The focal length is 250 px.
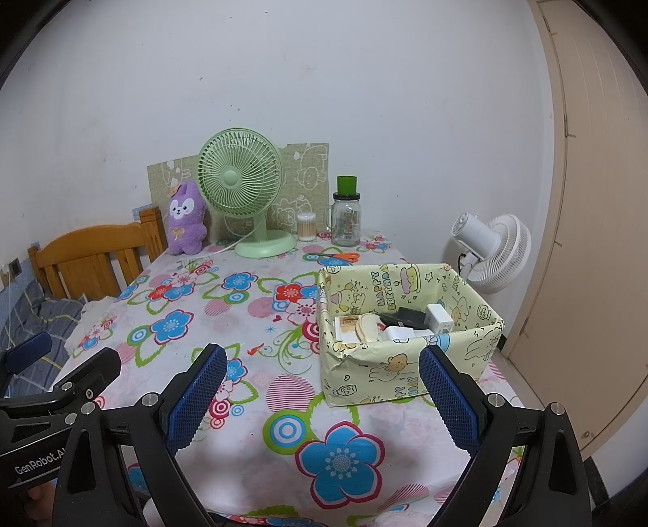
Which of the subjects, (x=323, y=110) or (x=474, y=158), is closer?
(x=323, y=110)

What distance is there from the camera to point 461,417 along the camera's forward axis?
0.066 m

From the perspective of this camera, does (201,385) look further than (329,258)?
No

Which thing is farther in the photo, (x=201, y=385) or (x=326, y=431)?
(x=326, y=431)

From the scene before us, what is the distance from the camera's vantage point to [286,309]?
42.4 cm

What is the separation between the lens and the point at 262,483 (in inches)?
6.65

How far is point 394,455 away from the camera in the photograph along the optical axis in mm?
194

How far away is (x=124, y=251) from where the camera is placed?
0.697 meters

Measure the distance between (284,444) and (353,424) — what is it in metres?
0.075

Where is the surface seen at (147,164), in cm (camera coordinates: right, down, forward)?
(-57.7, -37.2, 61.2)

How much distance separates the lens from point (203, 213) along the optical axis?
663 millimetres

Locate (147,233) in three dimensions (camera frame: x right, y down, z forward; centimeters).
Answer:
(-58.0, -14.8, 67.3)

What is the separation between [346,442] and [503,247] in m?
0.724

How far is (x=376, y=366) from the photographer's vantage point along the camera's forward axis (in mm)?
212

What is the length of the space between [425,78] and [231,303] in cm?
87.8

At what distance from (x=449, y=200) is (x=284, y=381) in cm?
81.4

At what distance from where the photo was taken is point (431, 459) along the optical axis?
18.2 centimetres
